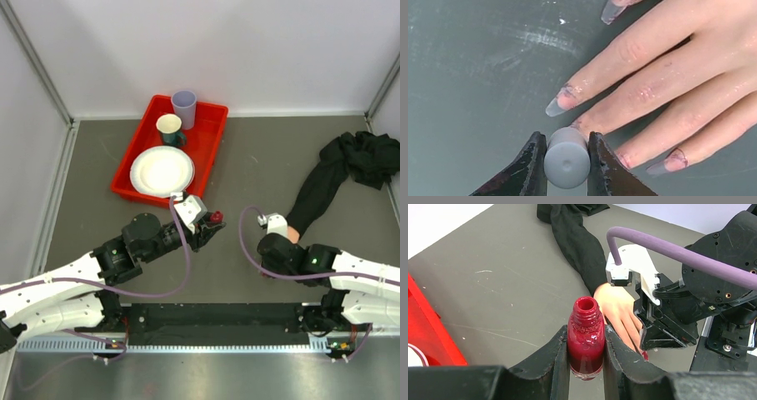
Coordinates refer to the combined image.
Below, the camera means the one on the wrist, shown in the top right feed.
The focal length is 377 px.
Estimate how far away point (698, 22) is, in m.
0.146
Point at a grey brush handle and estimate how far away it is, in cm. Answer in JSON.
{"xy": [567, 159], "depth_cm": 11.8}
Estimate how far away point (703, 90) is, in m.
0.156
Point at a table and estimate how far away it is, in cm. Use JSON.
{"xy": [418, 1], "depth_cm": 18.8}
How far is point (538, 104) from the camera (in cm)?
19.4
